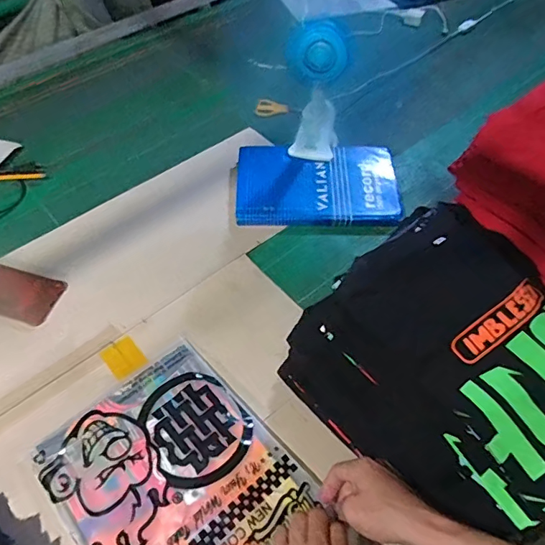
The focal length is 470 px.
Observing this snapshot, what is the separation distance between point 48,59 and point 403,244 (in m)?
1.06

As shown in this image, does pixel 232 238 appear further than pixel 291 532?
Yes

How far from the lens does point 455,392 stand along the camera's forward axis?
0.42 meters

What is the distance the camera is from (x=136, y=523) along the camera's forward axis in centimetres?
52.1

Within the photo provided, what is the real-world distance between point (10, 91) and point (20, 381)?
72.8 centimetres

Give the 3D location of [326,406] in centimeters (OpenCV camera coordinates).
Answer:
(6.3, 15.8, 56.0)

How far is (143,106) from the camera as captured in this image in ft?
3.21

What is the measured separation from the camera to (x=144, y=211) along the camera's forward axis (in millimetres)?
810

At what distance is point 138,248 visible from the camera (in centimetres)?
77.6

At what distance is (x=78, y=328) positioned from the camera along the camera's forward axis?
0.69m

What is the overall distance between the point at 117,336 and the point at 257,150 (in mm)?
428

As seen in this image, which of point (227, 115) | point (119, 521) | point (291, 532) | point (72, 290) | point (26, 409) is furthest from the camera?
point (227, 115)

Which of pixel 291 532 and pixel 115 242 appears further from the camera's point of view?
pixel 115 242

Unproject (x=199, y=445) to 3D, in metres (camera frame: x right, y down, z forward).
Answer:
(-0.088, 0.211, 0.574)

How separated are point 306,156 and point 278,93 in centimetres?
22.7

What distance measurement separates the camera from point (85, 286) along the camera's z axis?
2.408 feet

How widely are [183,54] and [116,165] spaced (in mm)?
390

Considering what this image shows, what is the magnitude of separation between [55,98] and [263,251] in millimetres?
621

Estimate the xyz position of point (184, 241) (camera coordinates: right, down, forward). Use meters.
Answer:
(-0.147, -0.052, 0.788)

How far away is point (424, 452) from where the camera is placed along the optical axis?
47.5 cm

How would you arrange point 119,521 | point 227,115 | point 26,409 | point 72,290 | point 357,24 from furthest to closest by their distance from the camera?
point 357,24, point 227,115, point 72,290, point 26,409, point 119,521

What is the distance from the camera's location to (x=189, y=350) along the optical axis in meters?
0.66

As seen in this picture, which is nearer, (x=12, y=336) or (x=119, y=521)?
(x=119, y=521)
